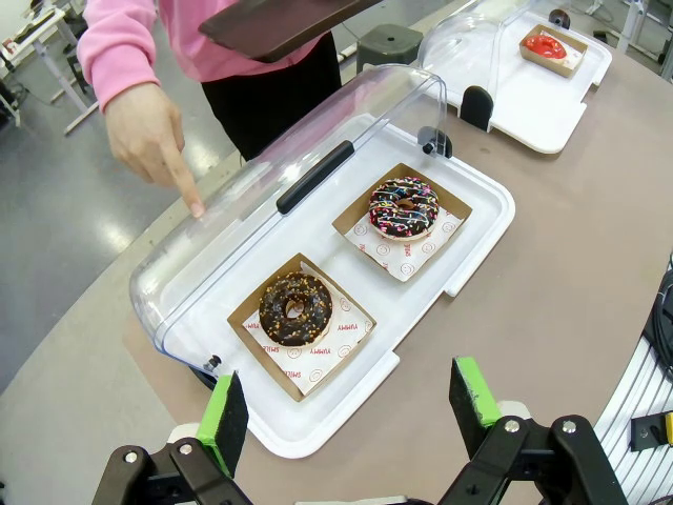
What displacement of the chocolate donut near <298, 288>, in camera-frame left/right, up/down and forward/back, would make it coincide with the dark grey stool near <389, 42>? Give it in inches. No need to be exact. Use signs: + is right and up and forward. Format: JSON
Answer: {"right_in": 11, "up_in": 40, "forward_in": 42}
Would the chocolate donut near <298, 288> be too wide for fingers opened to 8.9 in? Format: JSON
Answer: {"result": false}
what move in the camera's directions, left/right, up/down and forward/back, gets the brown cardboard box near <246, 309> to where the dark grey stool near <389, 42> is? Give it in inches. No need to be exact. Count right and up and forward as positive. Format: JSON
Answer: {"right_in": 14, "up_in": 41, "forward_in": 42}
